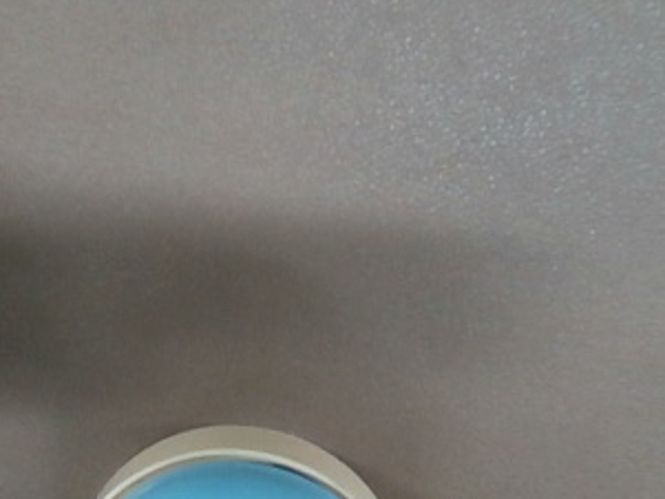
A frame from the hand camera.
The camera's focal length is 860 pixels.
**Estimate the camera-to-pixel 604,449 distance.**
0.160 metres

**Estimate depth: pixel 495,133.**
0.154 metres

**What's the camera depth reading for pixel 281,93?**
0.153 metres

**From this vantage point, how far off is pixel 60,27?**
0.151 metres

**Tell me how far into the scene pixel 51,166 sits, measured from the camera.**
0.153 metres

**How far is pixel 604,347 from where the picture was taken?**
0.158 metres

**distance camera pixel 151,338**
0.156 metres

